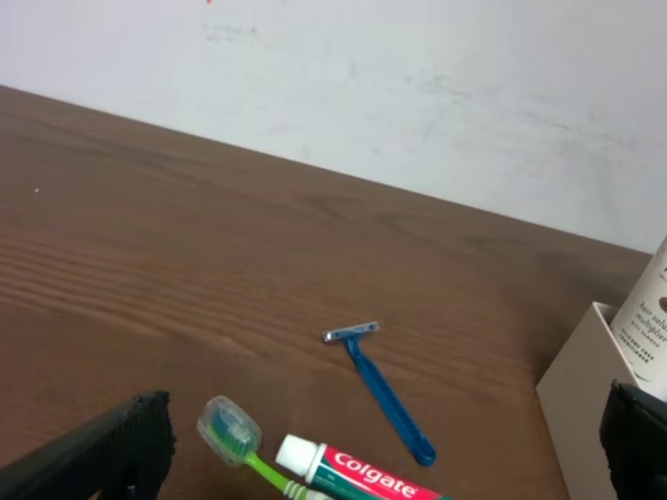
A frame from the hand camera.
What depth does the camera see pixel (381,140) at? 57.8 centimetres
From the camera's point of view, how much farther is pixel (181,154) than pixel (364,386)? 23.5 centimetres
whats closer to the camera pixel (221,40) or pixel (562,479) Pixel (562,479)
